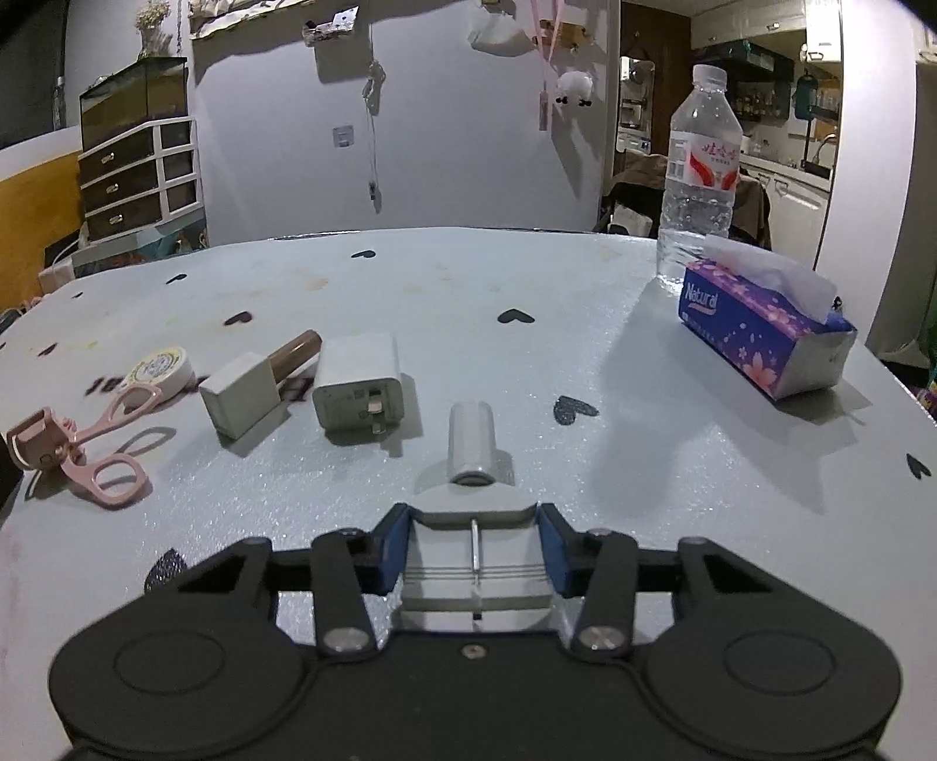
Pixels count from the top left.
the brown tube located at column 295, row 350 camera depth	23.8 centimeters
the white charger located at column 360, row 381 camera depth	19.9 centimeters
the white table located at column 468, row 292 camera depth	35.0 centimeters
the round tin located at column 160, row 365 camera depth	23.5 centimeters
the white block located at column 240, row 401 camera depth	20.1 centimeters
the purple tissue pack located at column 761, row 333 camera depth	22.8 centimeters
